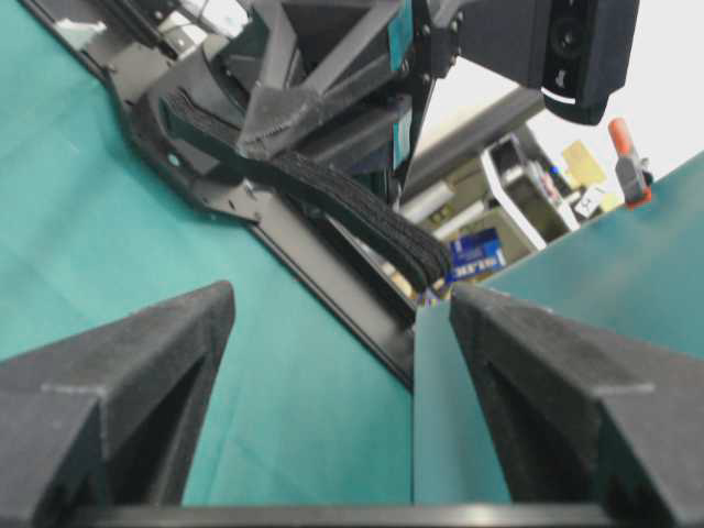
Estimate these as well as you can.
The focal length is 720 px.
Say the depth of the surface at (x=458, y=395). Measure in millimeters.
758
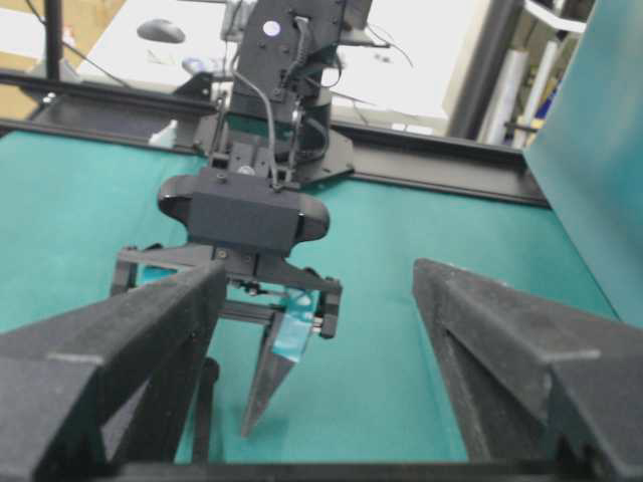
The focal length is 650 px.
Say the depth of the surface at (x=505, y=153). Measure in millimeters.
966
